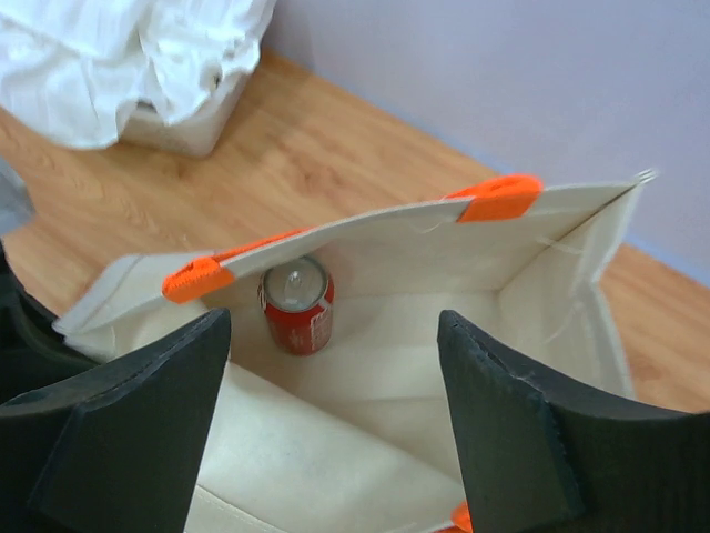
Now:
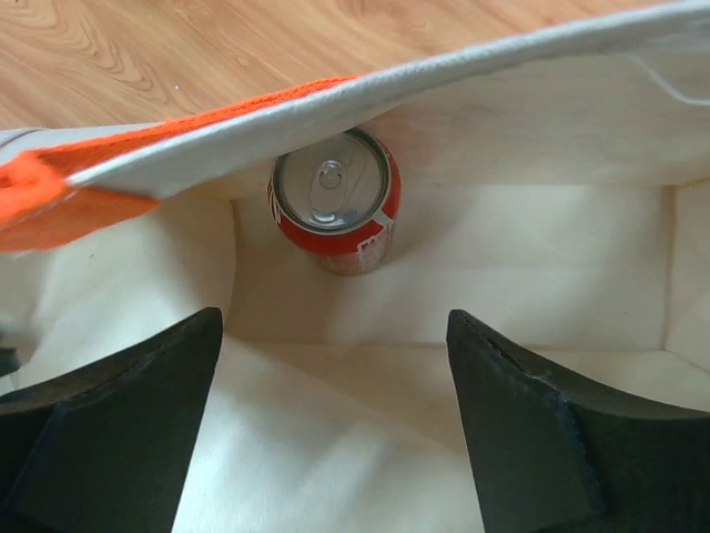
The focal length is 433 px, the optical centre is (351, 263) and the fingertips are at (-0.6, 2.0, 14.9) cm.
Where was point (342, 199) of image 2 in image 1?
[301, 293]
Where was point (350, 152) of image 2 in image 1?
[305, 268]
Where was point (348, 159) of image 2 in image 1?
[305, 271]
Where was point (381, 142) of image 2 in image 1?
[322, 263]
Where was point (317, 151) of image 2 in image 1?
[288, 267]
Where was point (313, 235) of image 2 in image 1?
[285, 314]
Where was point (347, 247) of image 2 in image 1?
[304, 321]
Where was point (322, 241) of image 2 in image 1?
[290, 317]
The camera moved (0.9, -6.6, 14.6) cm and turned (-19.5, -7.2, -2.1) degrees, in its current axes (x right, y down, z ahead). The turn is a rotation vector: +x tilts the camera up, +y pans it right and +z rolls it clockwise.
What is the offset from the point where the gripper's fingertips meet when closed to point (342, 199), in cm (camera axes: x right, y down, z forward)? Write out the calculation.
In image 1: (301, 293)
Lens distortion: small
Without the rotation = (301, 293) rotated by (19.5, 7.2, 2.1) degrees = (357, 142)
Disparity in y = 142 - 199 = -57 px
Pixels from centre = 142 - 263 = -121 px
Depth = (focal length · move down - pixels from centre · move ahead) / disparity = (433 · (-6.6) - (-121) · 14.6) / (-57) = (-2857.8 - (-1766.6)) / (-57) = -1091.2 / (-57) = 19.1 cm
Right of the camera = (x - centre x) · depth / focal length = (342 - 351) · 19.1 / 433 = -0.4 cm
Down from the camera = (y - centre y) · depth / focal length = (199 - 263) · 19.1 / 433 = -2.8 cm
Offset = (right, down, depth) - fingertips = (-0.4, -2.8, 19.1) - (-0.6, 2.0, 14.9) = (0.2, -4.8, 4.2) cm
If I closed now, would that point be between the fingertips? no
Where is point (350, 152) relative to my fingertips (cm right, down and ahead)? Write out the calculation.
In image 1: (305, 268)
Lens distortion: small
Without the rotation = (305, 268) rotated by (19.5, 7.2, 2.1) degrees = (362, 115)
Disparity in y = 115 - 152 = -37 px
Pixels from centre = 115 - 263 = -148 px
Depth = (focal length · move down - pixels from centre · move ahead) / disparity = (433 · (-6.6) - (-148) · 14.6) / (-37) = (-2857.8 - (-2160.8)) / (-37) = -697 / (-37) = 18.8 cm
Right of the camera = (x - centre x) · depth / focal length = (350 - 351) · 18.8 / 433 = 0.0 cm
Down from the camera = (y - centre y) · depth / focal length = (152 - 263) · 18.8 / 433 = -4.8 cm
Offset = (right, down, depth) - fingertips = (0.0, -4.8, 18.8) - (-0.6, 2.0, 14.9) = (0.6, -6.8, 3.9) cm
If I closed now, would that point be between the fingertips? no
